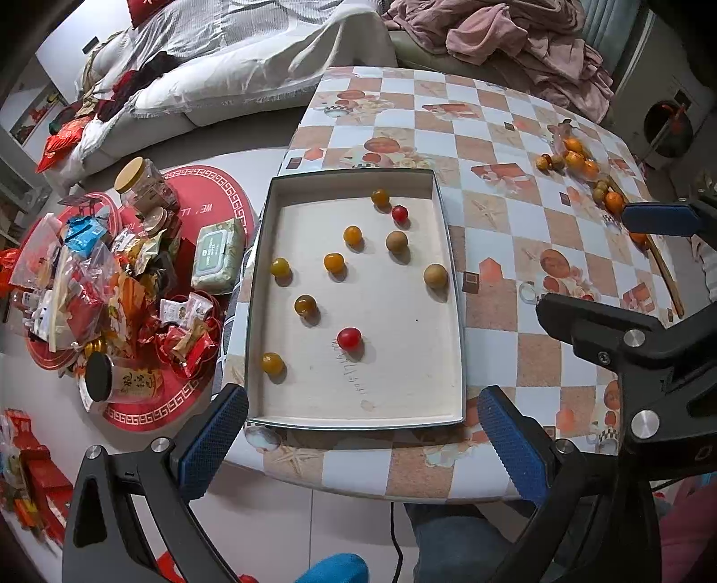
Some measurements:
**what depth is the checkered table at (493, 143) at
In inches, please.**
approx. 14.4 inches

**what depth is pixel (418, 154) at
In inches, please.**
approx. 14.2 inches

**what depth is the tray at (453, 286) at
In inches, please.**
approx. 10.6 inches

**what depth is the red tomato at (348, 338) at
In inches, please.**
approx. 10.4 inches

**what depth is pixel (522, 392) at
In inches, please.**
approx. 10.3 inches

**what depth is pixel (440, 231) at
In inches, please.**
approx. 12.2 inches

